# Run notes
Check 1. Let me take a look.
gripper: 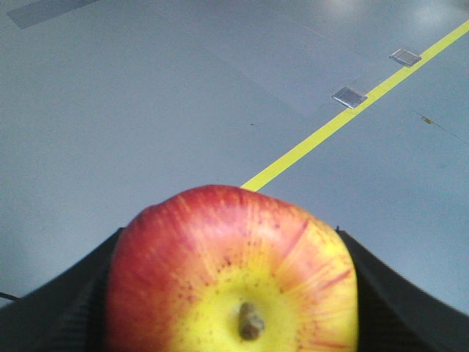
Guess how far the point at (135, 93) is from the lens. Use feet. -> 5.6 feet
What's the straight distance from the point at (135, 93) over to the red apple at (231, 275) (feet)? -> 5.7 feet
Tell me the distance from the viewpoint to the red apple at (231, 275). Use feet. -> 0.3 feet
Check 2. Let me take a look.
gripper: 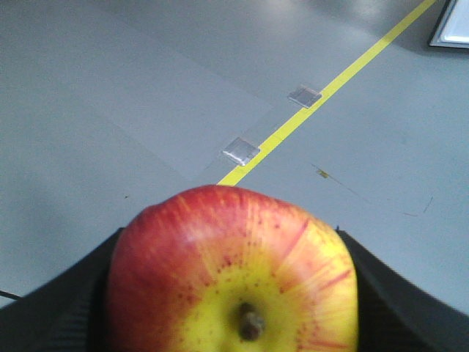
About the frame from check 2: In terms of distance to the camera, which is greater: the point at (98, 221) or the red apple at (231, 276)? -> The point at (98, 221)
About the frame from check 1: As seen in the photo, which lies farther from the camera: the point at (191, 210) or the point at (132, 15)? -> The point at (132, 15)
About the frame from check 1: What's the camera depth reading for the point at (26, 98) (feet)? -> 5.6 feet
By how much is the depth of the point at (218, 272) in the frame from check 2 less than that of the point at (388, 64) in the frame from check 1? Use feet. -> 5.7 feet
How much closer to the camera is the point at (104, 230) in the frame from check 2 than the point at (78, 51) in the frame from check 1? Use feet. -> 2.2 feet
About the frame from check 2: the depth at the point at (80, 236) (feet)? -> 4.1 feet
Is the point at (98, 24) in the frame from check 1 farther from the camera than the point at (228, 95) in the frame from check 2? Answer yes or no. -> Yes
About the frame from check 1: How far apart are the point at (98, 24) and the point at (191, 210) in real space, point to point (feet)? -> 7.5 feet
